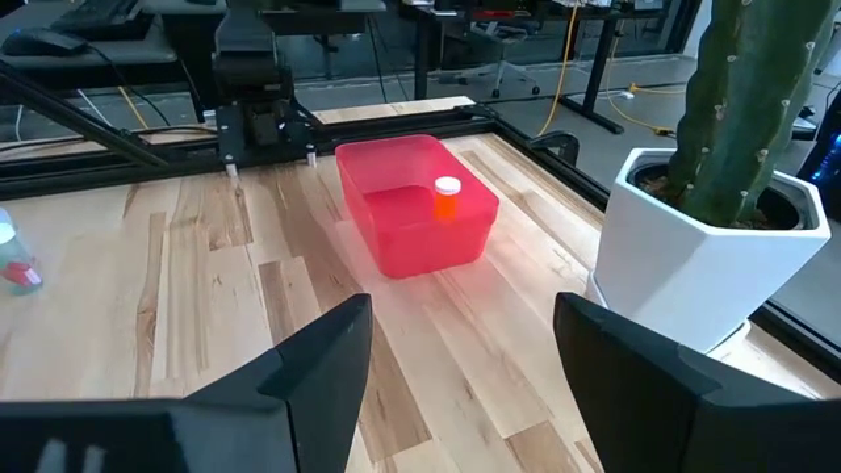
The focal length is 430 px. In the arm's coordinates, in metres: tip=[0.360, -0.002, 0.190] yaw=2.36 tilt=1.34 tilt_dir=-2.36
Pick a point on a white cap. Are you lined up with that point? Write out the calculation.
White cap: at (447, 184)
Going straight down, the gripper lands: below the image
Offset right in the image ≈ 0.009 m
Offset up in the image ≈ 0.315 m
Image right, in the arm's axes = (cos(yaw), sin(yaw)) = (cos(2.36), sin(2.36)) = (-0.710, 0.704)
Image up, in the arm's axes = (-sin(yaw), cos(yaw)) = (-0.704, -0.710)
Move = offset right × image right + offset up × image up = 0.009 × (-0.710, 0.704) + 0.315 × (-0.704, -0.710) = (-0.228, -0.217) m
Goal = tip + move = (0.360, -0.002) + (-0.228, -0.217) = (0.132, -0.219) m
Distance to move = √((-0.228)² + (-0.217)²) = 0.315 m
Lined up (within 0.02 m)? 0.315 ≥ 0.02, so no
